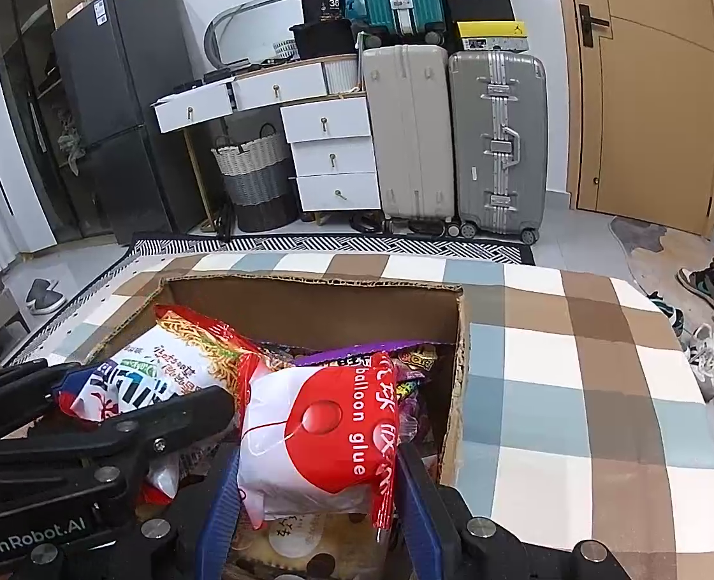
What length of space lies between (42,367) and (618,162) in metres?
2.213

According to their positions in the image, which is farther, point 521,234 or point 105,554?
point 521,234

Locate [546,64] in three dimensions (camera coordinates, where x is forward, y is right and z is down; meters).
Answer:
(1.477, 0.905, -1.109)

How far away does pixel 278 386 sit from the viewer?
0.120 m

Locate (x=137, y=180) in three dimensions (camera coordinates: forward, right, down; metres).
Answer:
(1.807, -1.141, -0.636)

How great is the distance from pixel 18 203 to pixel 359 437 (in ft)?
11.448

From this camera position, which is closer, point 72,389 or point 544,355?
point 72,389

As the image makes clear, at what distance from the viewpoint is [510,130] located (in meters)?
1.248

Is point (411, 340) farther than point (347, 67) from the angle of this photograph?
No

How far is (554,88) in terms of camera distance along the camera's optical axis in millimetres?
1533

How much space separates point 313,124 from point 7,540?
1.603 metres

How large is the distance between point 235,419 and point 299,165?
1584 mm

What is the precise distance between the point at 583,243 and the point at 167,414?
1.729m

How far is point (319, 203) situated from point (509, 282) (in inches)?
54.67

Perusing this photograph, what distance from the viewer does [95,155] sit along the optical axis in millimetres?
1794

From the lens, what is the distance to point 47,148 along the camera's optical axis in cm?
191.2

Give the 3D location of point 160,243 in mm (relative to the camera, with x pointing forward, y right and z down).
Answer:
(1941, -1057, -291)

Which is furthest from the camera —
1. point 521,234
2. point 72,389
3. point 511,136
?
point 521,234

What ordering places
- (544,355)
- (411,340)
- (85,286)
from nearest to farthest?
(411,340)
(544,355)
(85,286)

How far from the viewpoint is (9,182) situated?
2.100 meters

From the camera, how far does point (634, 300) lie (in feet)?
1.122

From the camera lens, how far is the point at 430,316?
7.90 inches

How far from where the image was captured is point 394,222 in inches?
64.03
